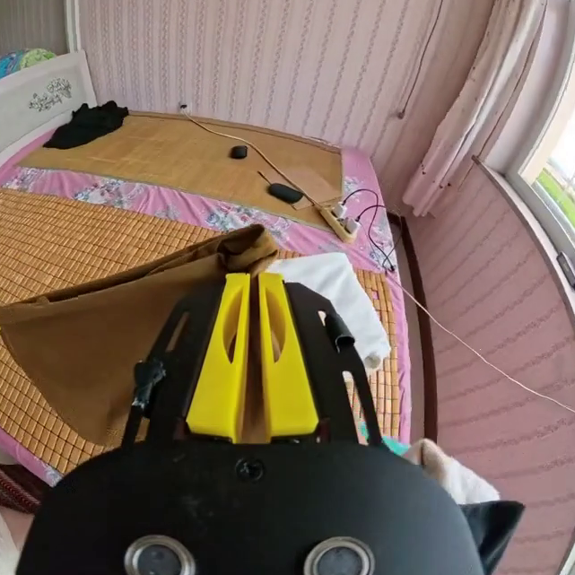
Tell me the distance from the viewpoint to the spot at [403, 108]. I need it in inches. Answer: 52.9
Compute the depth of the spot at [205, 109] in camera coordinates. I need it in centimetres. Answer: 145.6
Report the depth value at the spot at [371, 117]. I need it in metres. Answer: 1.428
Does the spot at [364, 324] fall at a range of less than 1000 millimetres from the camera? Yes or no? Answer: Yes
